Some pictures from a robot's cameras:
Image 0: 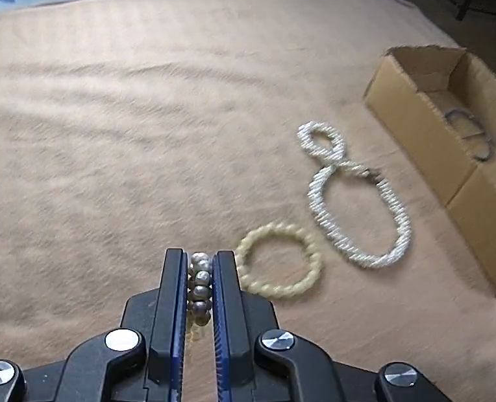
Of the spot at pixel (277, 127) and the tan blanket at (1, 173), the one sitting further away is the spot at pixel (277, 127).
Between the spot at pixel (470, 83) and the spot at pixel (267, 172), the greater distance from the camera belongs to the spot at pixel (470, 83).
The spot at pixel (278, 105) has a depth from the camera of 37.2 cm.
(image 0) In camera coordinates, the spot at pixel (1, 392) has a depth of 6.0 cm.
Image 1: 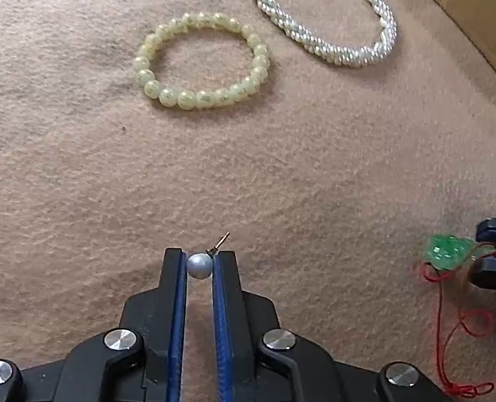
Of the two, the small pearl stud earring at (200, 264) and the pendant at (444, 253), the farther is the pendant.
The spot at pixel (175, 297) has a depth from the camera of 9.7 cm.
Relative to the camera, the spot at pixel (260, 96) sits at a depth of 17.2 cm.
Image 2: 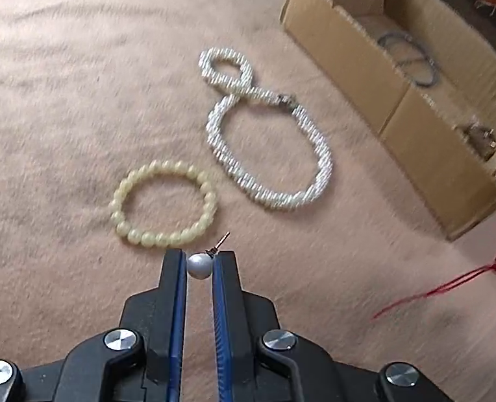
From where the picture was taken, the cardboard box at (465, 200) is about 24.7 cm away.
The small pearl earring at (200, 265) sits 12.3 cm from the camera.
